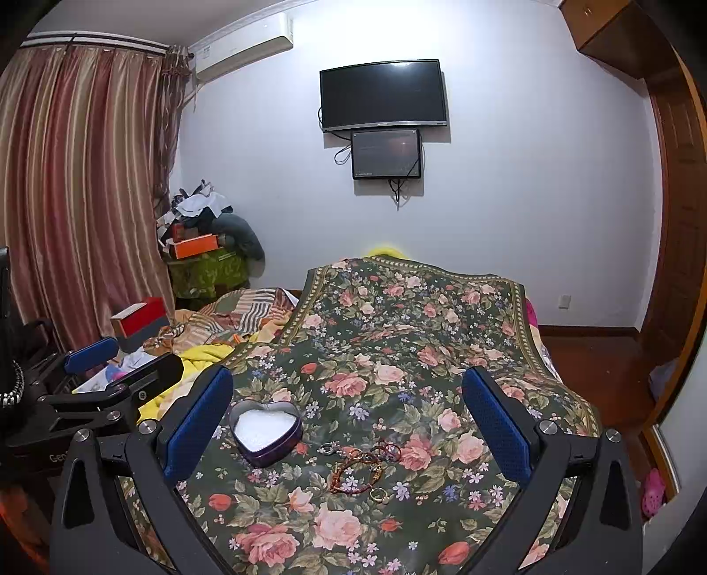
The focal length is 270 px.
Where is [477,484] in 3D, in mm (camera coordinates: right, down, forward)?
(138, 199, 206)

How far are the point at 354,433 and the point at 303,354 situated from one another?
0.657 ft

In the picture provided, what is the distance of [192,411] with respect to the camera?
0.077 metres

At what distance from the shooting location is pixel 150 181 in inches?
60.28

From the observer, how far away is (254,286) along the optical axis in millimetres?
2042

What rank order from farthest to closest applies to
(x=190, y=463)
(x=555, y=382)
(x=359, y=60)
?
(x=359, y=60), (x=555, y=382), (x=190, y=463)

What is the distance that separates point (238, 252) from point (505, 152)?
1.851 m

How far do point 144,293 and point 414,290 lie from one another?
1739 millimetres

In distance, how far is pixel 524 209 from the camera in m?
1.298

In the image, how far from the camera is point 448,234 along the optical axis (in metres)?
1.505

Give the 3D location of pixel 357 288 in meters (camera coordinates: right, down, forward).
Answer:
(0.040, -0.013, 0.865)

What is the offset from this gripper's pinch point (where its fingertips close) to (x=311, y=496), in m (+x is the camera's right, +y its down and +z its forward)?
(-0.039, 0.197, 0.118)

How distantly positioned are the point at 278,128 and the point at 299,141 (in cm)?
19.1

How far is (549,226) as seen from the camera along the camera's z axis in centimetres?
127.3

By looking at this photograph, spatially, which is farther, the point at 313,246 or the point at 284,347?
the point at 313,246

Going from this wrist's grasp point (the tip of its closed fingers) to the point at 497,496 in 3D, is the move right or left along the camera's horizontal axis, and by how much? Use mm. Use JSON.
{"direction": "right", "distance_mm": 148}

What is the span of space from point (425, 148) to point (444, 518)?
161.3 cm

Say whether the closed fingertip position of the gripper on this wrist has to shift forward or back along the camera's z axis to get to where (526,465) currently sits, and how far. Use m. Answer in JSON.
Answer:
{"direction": "back", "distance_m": 0.072}

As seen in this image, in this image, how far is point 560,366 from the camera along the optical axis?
3.903ft

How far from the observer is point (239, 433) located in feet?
1.000

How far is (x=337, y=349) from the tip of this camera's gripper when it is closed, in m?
0.425

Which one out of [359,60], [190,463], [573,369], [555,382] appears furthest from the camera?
[359,60]

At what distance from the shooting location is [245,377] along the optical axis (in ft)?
1.470

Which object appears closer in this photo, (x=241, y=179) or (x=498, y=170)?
(x=498, y=170)

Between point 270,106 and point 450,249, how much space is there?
59.96 inches

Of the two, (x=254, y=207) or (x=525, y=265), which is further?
(x=254, y=207)

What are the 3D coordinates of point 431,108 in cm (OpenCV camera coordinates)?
(48.3, -101.7, 120.5)
